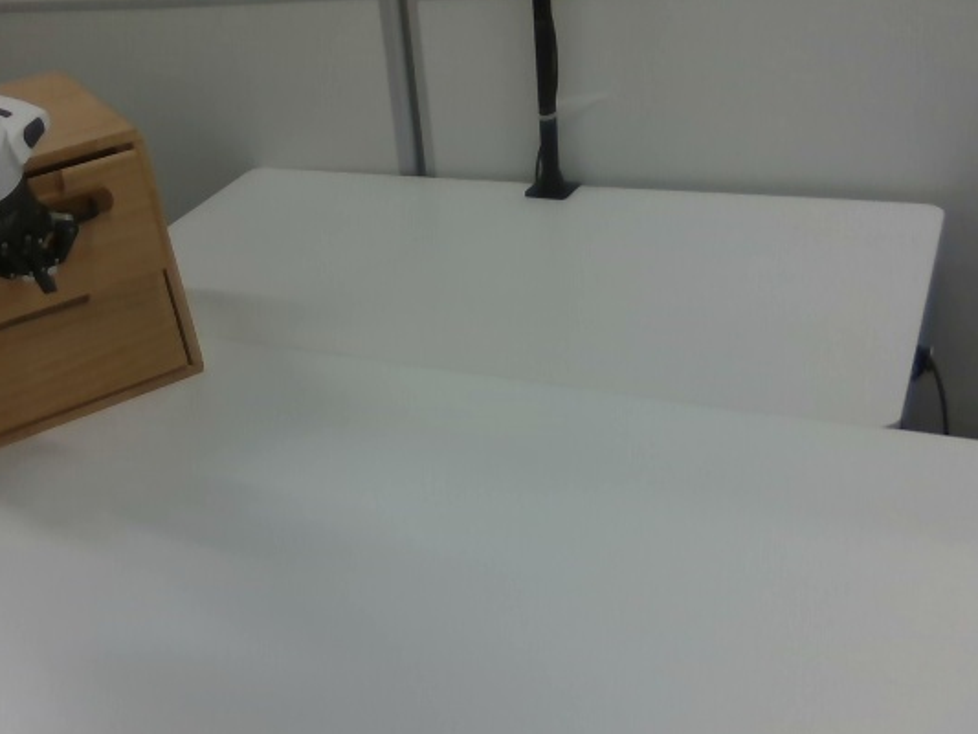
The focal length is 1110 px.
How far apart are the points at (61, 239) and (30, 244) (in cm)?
3.5
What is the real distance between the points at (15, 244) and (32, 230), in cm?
2.7
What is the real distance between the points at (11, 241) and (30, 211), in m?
0.057
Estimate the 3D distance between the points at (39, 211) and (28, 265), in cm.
8.1
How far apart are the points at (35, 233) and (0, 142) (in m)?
0.138
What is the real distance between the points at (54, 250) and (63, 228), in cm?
3.8
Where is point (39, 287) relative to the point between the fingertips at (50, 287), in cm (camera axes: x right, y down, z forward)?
-0.8, 0.2, -1.5
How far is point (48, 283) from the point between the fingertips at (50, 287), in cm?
2.1
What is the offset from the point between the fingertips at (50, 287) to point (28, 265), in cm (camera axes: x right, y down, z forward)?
-0.7, -1.7, -5.6
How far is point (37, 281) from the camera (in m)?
1.253
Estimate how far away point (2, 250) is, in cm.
118.0
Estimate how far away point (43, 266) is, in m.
1.229
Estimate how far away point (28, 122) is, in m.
1.108
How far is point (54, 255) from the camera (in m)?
1.224
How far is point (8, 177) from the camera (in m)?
1.088
